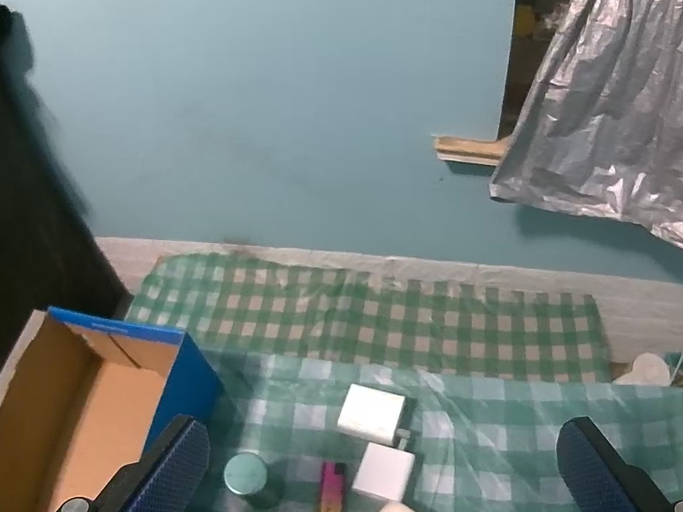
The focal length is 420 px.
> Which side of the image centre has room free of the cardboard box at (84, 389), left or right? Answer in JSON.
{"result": "right"}
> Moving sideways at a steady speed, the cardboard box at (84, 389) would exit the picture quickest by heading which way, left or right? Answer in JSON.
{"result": "left"}
